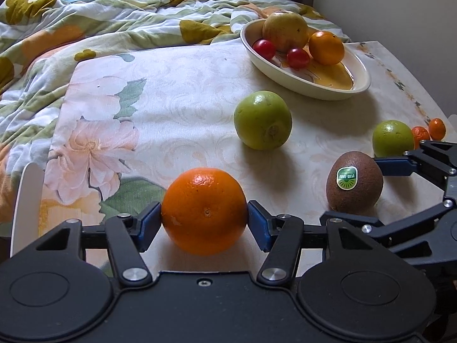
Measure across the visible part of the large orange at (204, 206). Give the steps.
Actual size ≈ 5.3 cm
Edges: (204, 167), (204, 255)
Size in pixels = 255 - 167 = 88 px
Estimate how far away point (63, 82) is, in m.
0.527
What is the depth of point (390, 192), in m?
0.189
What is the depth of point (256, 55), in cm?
24.8
